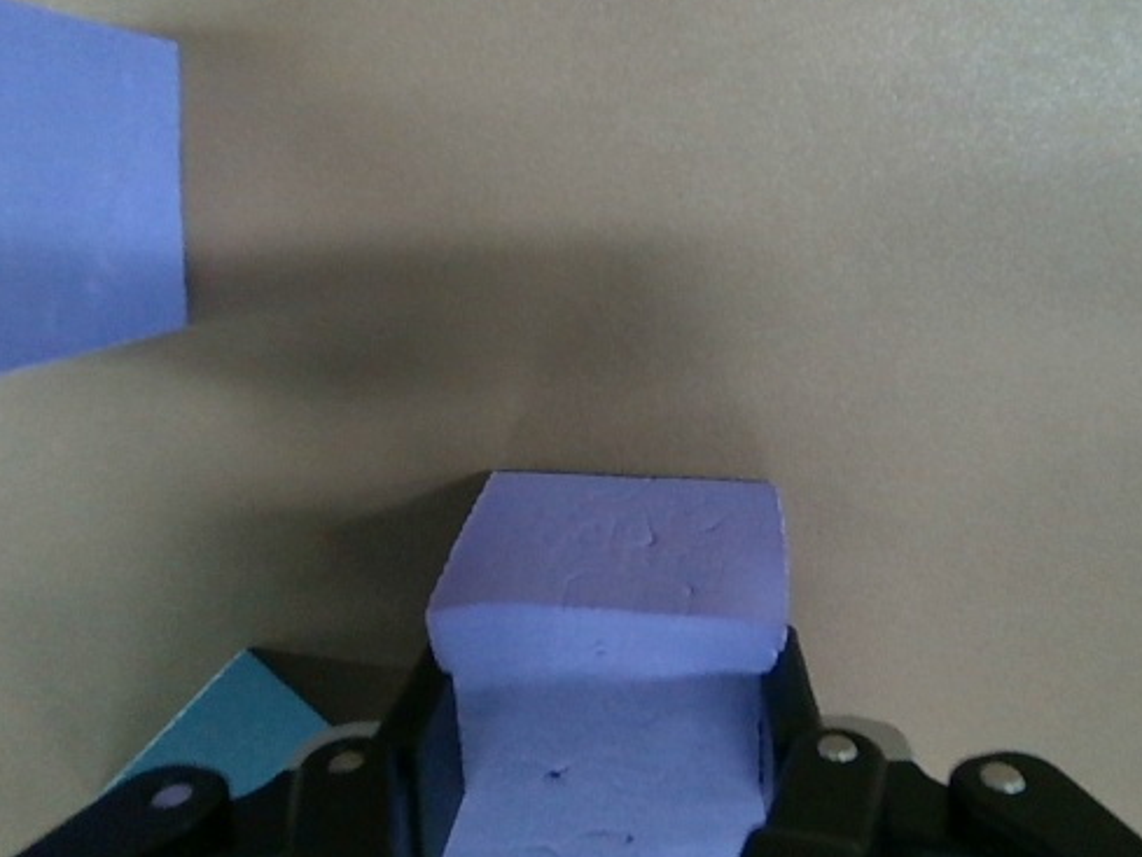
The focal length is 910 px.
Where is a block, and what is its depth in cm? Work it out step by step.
Position in the image: (52, 234)
Opposite edges: (53, 15), (53, 358)
Span in pixels = 358 - 15 = 343 px
Physical span ~ 5.8 cm
Distance = focal length * physical span / span in pixels = 910 * 5.8 / 343 = 15.4 cm
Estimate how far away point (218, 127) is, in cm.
18.6
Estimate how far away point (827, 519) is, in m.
0.193
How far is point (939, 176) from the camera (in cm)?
18.0
